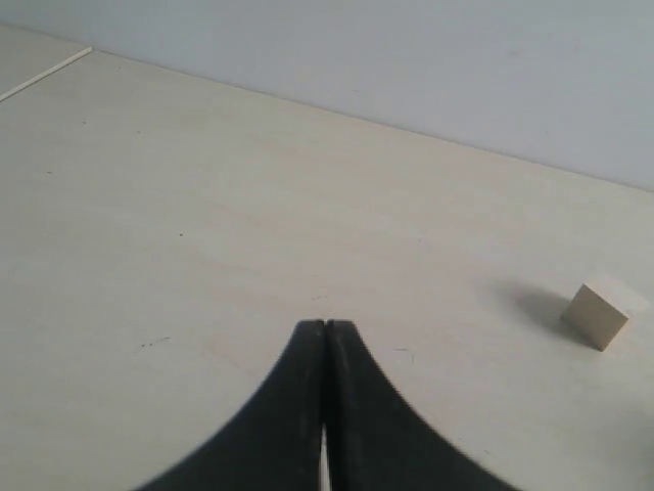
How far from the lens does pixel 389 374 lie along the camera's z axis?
0.341 m

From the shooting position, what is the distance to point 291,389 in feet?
0.277

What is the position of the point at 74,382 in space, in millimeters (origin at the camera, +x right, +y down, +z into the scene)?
(-145, 92, 294)

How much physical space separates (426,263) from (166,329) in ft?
0.751

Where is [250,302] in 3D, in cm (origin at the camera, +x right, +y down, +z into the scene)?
(-5.5, 5.8, 37.0)

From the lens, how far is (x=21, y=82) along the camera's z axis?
572 millimetres

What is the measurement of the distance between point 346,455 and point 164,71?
68.6 centimetres

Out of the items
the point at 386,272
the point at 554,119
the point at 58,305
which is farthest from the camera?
the point at 554,119

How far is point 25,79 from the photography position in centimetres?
58.1

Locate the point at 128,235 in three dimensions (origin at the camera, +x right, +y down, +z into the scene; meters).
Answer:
(-0.157, 0.010, 0.402)

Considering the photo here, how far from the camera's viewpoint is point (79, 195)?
0.432 meters

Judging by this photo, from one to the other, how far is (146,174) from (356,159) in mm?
232

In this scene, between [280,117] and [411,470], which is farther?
[280,117]

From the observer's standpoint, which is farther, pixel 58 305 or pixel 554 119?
pixel 554 119

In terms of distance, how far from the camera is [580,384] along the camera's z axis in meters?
0.368

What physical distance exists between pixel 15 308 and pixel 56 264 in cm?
4.5

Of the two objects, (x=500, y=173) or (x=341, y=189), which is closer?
(x=341, y=189)

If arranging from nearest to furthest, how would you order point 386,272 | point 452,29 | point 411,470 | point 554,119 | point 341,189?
point 411,470 → point 386,272 → point 341,189 → point 452,29 → point 554,119

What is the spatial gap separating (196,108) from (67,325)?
13.60 inches

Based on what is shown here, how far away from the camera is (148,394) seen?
297 mm

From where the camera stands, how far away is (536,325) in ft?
1.346

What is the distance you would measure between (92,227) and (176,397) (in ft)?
0.567

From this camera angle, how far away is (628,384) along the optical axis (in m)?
0.377
